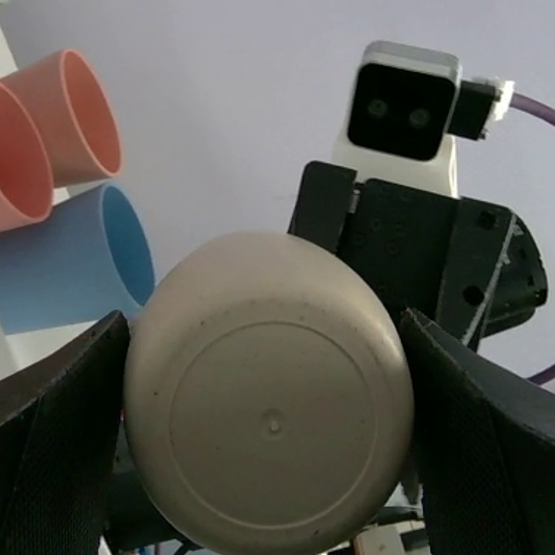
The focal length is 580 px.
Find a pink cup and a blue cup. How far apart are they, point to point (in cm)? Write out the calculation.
Pink cup: pixel (59, 90), depth ≈ 33.7 cm
Blue cup: pixel (69, 269), depth ≈ 33.6 cm
Gap across the image ≈ 10.6 cm
Depth gap = 33.7 - 33.6 = 0.1 cm
Distance = sqrt(gap across the image^2 + depth gap^2) = sqrt(10.6^2 + 0.1^2) = 10.6 cm
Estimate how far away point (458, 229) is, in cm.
21.7
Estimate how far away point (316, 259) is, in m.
0.111
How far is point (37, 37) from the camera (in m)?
0.665
